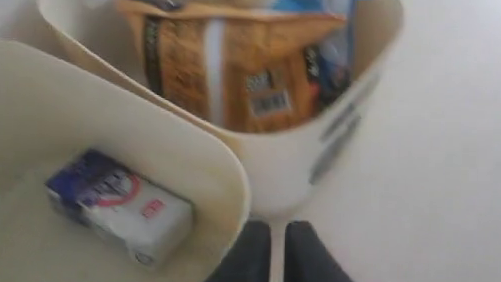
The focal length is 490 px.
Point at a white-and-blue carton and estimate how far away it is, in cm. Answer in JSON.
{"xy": [121, 204], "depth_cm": 36.5}
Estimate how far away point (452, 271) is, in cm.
37.8
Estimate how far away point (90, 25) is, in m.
0.41
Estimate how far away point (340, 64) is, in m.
0.38
